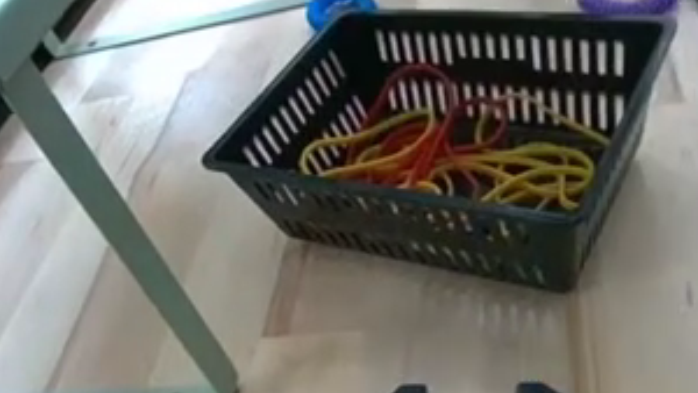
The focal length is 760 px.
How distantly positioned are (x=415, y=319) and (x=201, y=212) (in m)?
0.140

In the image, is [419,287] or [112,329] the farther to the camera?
[112,329]

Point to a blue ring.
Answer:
(340,8)

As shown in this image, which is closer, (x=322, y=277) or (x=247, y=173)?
(x=247, y=173)

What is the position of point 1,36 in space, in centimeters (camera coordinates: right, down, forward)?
(-8.1, -3.7, 18.8)

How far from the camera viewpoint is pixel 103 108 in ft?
1.595

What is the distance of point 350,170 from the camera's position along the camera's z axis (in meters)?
0.332

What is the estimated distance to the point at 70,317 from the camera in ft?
1.121

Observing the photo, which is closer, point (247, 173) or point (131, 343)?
point (247, 173)

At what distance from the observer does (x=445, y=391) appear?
25.0 centimetres

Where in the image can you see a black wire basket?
(445, 143)

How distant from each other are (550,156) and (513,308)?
7.4 centimetres

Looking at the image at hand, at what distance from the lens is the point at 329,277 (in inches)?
12.19

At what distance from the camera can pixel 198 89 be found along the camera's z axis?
46.8cm

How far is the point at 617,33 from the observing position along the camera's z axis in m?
0.287

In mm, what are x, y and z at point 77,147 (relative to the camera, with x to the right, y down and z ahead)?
(-72, -12, 210)

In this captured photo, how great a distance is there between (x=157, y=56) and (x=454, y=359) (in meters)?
0.340

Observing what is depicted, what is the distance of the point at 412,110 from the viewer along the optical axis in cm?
35.8

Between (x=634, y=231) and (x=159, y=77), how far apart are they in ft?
1.065
